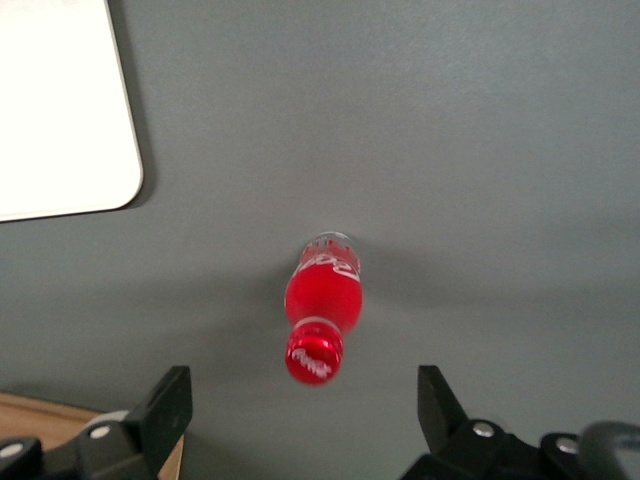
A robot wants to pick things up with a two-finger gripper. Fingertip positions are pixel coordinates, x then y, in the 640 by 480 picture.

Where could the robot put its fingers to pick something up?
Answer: [[268, 325], [362, 337]]

